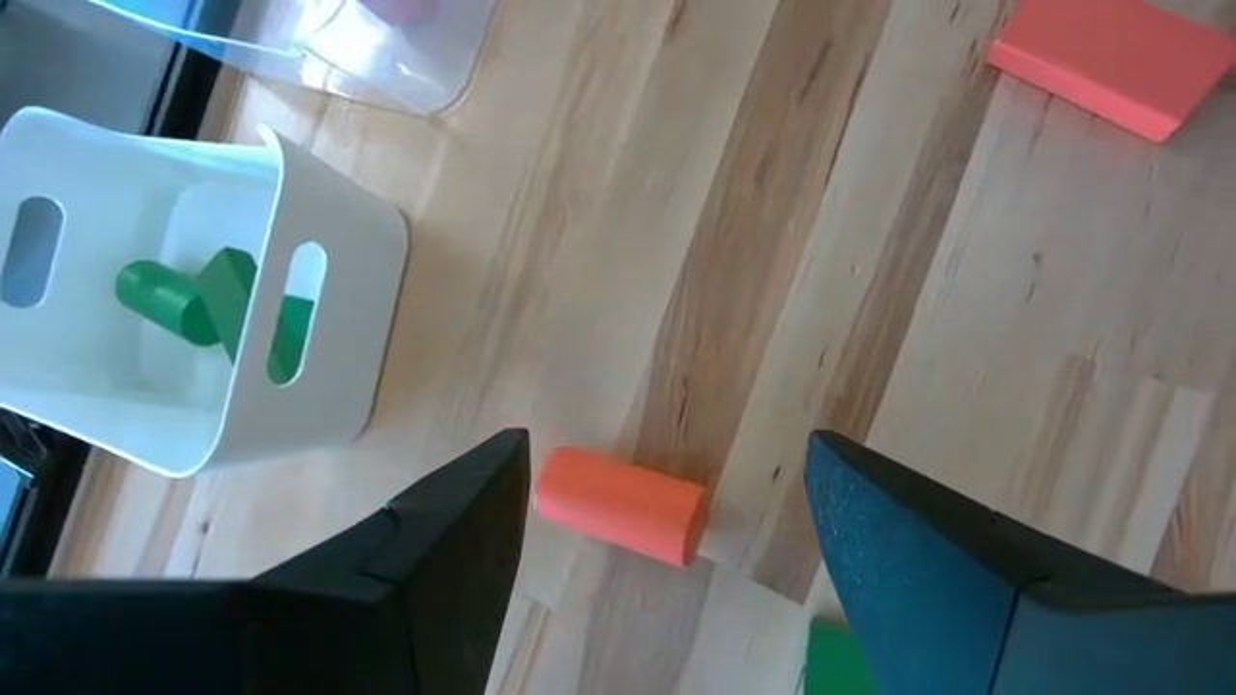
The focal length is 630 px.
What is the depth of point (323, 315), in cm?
26.0
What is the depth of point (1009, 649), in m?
0.062
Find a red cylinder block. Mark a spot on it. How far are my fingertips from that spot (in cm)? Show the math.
Where the fingertips would meet: at (680, 462), depth: about 11.0 cm
Red cylinder block: at (618, 506), depth: about 22.6 cm
Ahead = object depth - fingertip depth = 22.6 - 11.0 = 11.6 cm
Right of the fingertips: about -1.1 cm
Down from the fingertips: about 3.7 cm
Straight-line distance = sqrt(ahead^2 + right^2 + down^2) = sqrt(11.6^2 + (-1.1)^2 + 3.7^2) = 12.2 cm
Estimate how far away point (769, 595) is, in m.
0.229
